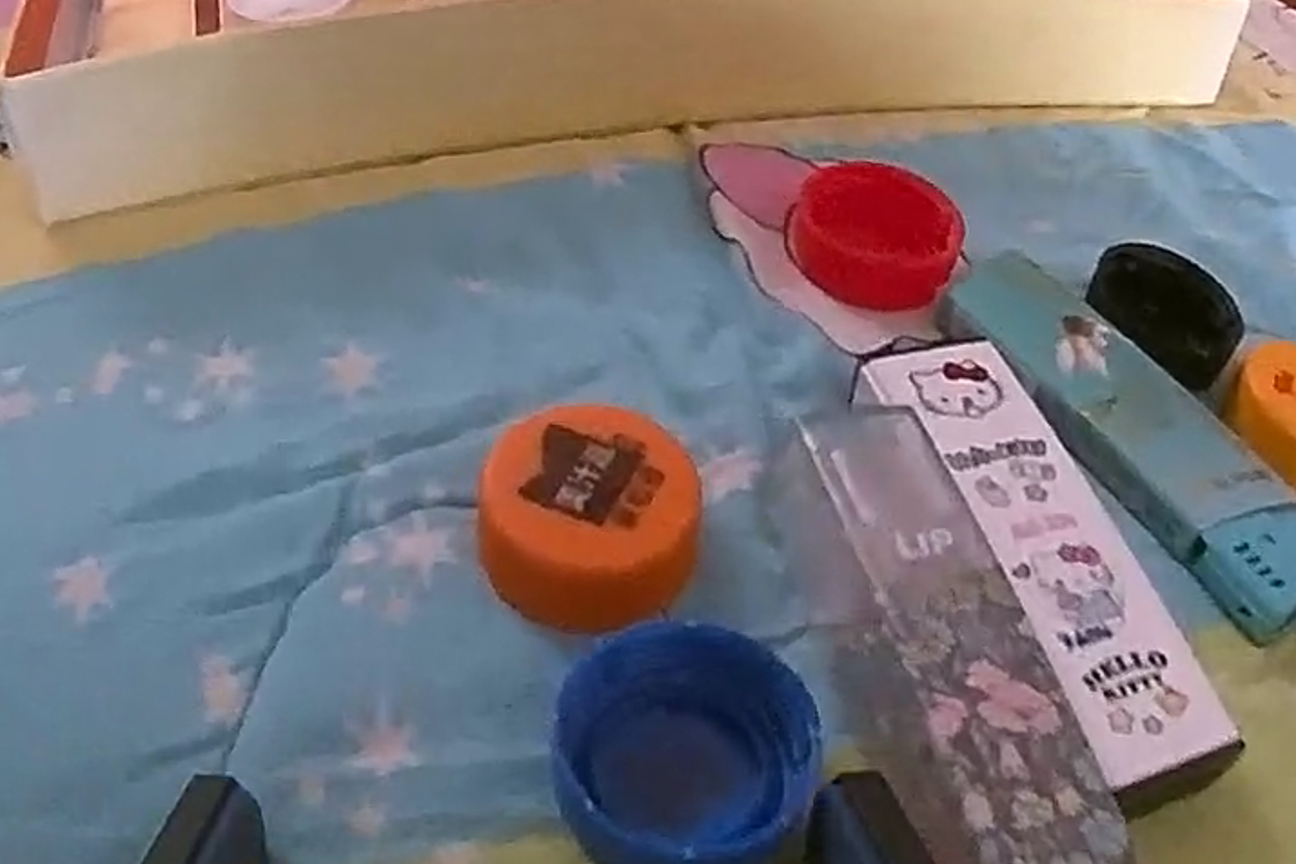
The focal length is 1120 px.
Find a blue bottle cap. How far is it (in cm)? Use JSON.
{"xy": [688, 741], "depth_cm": 13.0}
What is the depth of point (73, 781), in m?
0.12
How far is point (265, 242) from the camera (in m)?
0.20
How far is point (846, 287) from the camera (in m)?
0.18
